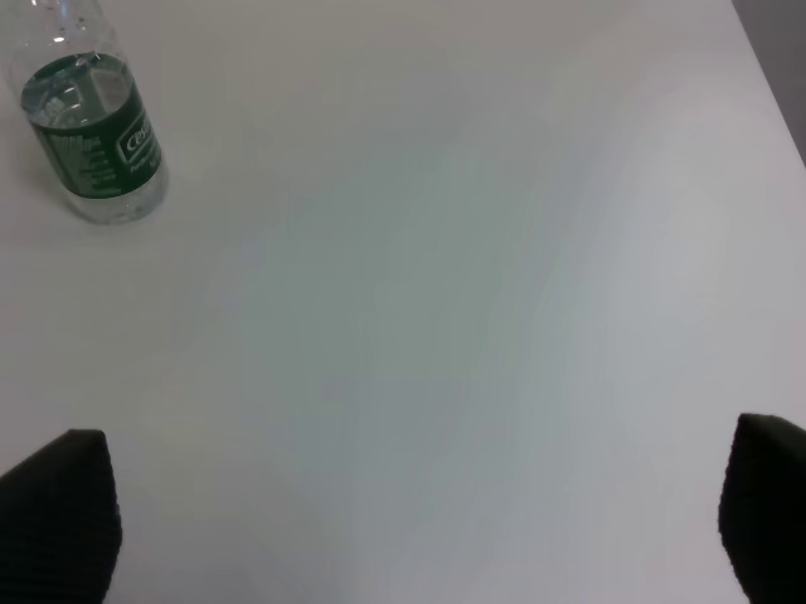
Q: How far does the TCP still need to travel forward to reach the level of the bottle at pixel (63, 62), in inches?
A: 11.3
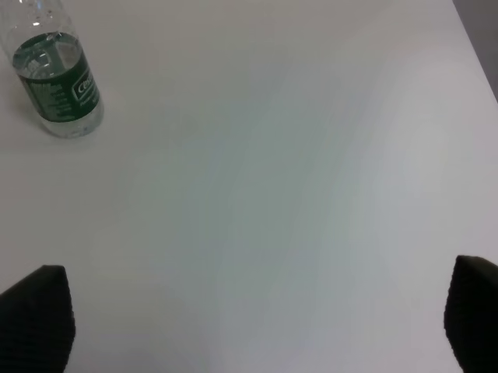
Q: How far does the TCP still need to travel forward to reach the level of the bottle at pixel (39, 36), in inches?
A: 11.3
